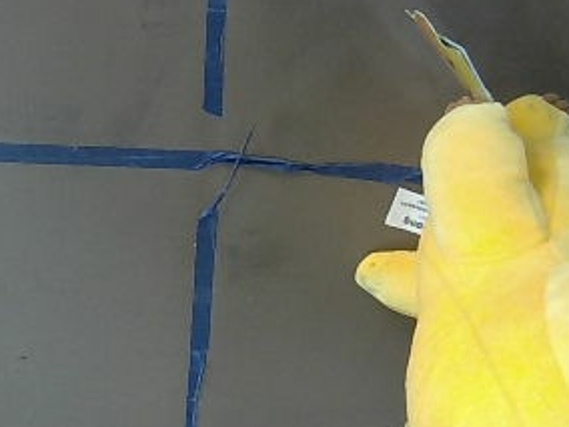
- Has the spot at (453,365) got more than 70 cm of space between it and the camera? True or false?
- false
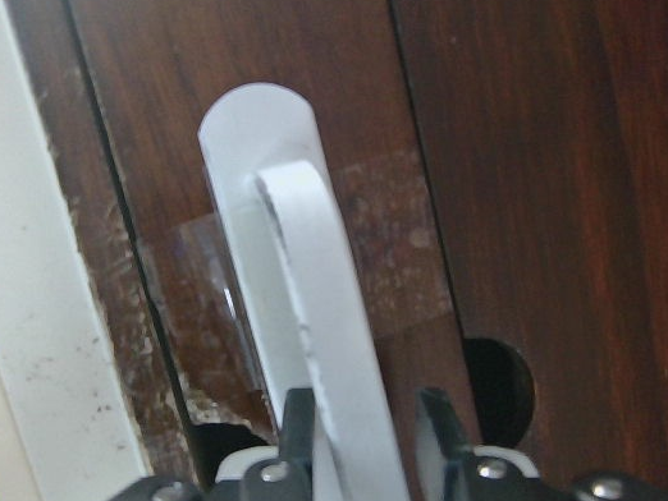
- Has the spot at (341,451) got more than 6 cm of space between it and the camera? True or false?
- true
